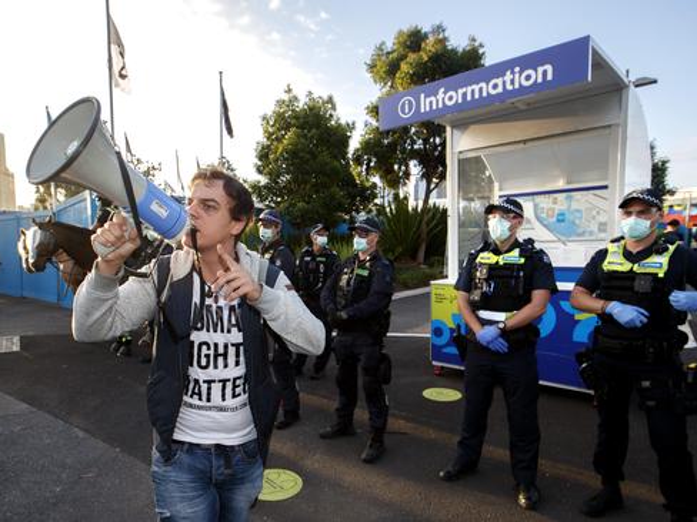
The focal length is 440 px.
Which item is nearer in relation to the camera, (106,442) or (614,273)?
(614,273)

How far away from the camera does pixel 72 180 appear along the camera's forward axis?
125 cm

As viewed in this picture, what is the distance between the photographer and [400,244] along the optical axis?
586 inches

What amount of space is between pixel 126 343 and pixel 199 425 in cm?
569

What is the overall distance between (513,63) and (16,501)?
233 inches

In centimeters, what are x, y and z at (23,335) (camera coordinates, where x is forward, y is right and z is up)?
(763, -602, -139)

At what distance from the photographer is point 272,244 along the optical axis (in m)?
5.21

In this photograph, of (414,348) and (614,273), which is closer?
(614,273)

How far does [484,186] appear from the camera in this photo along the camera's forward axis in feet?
22.7

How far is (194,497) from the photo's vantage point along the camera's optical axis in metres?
1.53

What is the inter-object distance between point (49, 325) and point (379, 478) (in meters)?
8.37

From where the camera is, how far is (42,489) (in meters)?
2.93

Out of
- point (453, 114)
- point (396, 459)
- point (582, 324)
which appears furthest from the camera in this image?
point (453, 114)

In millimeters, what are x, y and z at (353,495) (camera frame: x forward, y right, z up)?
(3011, 28, -1619)

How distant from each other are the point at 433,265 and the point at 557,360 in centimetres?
1118

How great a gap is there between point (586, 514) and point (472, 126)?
513 cm

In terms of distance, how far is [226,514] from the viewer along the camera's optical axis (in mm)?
1651

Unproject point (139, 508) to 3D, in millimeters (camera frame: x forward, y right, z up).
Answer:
(2755, -1373, -1624)

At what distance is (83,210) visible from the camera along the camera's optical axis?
9303mm

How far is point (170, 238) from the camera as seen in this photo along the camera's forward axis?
1.37m

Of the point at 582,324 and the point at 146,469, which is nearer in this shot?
the point at 146,469

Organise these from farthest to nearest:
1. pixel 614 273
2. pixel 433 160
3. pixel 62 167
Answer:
1. pixel 433 160
2. pixel 614 273
3. pixel 62 167

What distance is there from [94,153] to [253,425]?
112 cm
